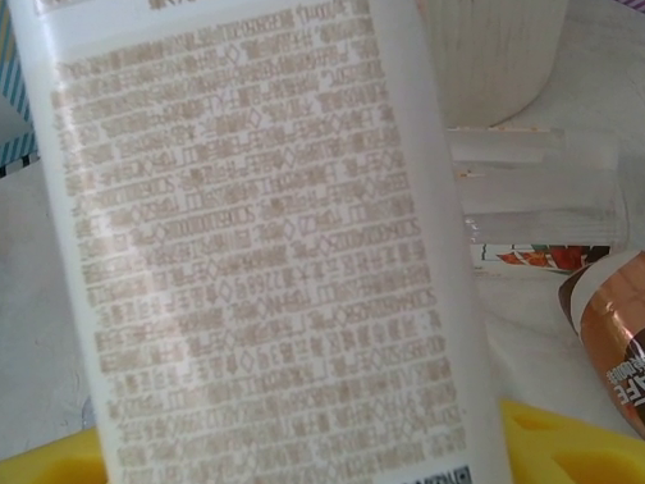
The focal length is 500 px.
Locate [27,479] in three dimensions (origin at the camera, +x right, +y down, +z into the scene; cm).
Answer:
(-3.8, 3.1, 6.5)

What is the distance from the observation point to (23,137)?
638 millimetres

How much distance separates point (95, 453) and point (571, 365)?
30.5cm

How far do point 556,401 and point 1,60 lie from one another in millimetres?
646

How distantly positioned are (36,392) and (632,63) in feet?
1.908

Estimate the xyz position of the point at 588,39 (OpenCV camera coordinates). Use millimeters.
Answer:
(265, -202, 490)

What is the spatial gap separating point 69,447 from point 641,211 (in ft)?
1.306

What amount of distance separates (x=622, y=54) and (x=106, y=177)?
54.2 centimetres

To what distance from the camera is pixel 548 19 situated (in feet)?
1.271

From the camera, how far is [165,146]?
5.4 centimetres

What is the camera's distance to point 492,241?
313mm

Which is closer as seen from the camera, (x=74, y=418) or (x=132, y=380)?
(x=132, y=380)

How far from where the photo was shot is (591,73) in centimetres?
46.0

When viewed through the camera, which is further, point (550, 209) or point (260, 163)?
point (550, 209)

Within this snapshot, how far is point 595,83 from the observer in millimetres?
450

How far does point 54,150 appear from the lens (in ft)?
0.179

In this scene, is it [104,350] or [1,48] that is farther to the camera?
[1,48]

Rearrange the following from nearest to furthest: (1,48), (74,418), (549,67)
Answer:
1. (74,418)
2. (549,67)
3. (1,48)

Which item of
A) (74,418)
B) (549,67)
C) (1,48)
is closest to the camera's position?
(74,418)

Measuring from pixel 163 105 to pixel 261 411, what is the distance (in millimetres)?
34

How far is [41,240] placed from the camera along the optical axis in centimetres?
48.7

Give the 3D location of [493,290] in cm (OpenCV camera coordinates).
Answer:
(12.0, 3.3, 35.0)

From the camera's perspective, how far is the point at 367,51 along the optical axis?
5.5 cm
